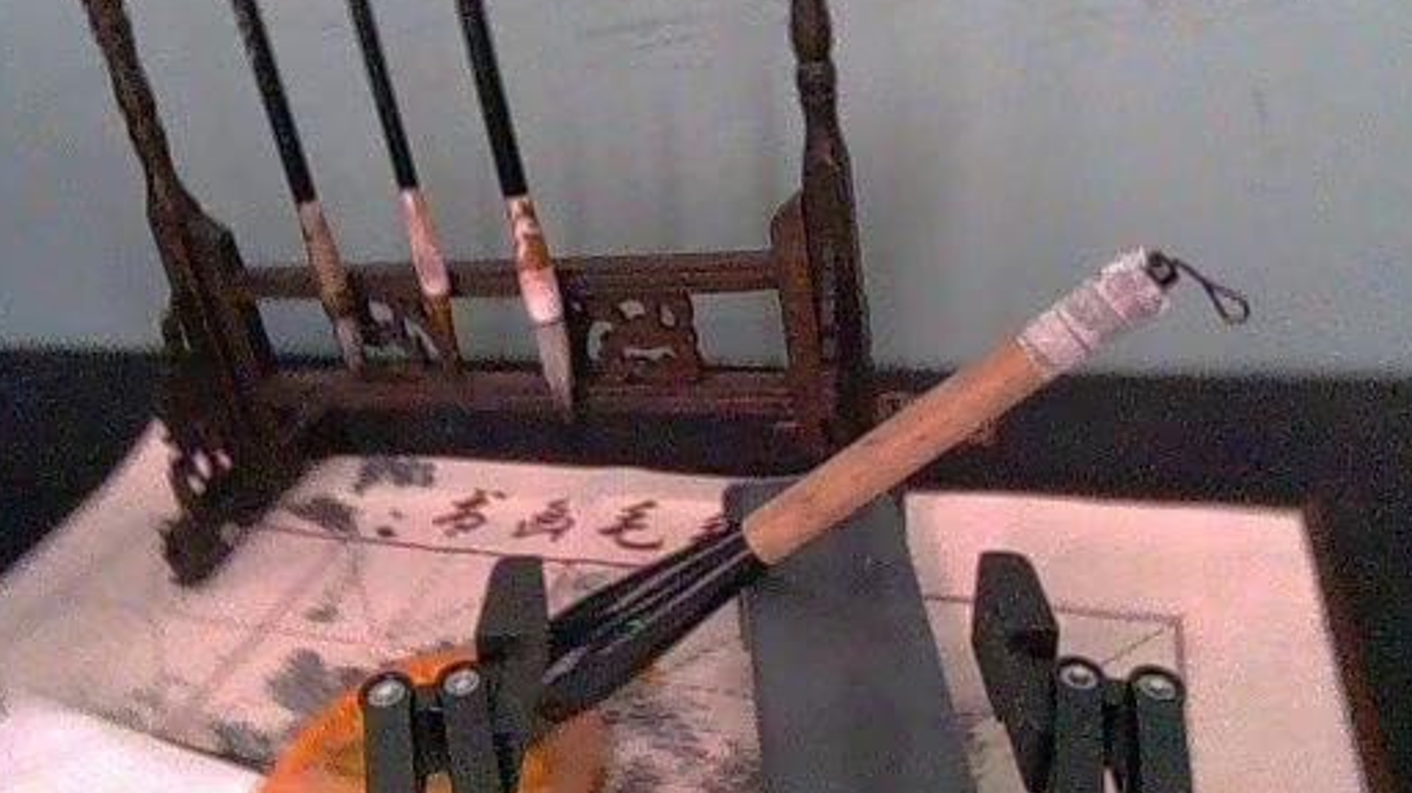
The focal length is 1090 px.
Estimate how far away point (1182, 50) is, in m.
0.392
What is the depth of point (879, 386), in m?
0.465
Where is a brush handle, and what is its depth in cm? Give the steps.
Pixel: (1124, 293)
Edge pixels: (750, 542), (1152, 276)
Size in pixels = sqrt((1152 - 750)**2 + (542 - 276)**2) = 482 px
Real size ~ 11.0 cm
Depth = focal length * real size / size in pixels = 1090 * 11.0 / 482 = 24.9 cm
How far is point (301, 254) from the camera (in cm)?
56.4
